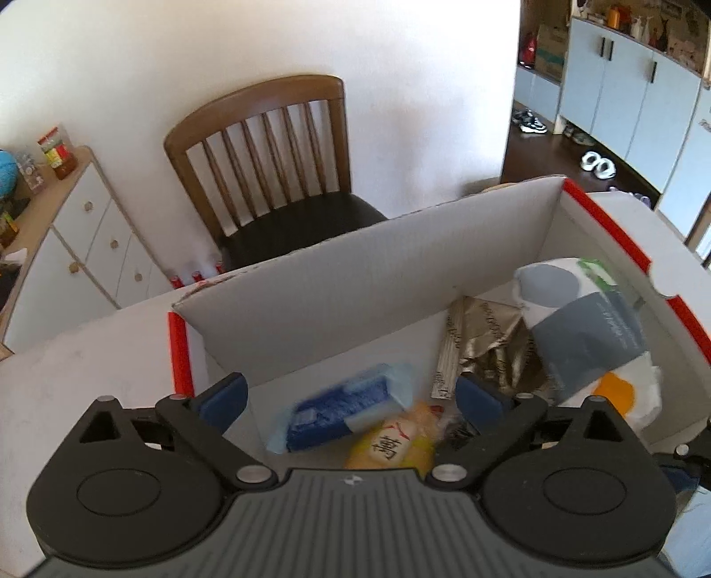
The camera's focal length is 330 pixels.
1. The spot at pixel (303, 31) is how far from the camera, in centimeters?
about 59.8 centimeters
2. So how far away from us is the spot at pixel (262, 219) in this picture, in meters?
about 0.875 meters
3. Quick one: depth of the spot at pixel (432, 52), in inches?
about 28.0 inches
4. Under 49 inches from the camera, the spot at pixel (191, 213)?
yes
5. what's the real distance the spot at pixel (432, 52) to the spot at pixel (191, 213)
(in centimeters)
about 83.1 centimeters
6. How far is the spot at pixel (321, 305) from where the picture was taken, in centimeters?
about 19.8 centimeters
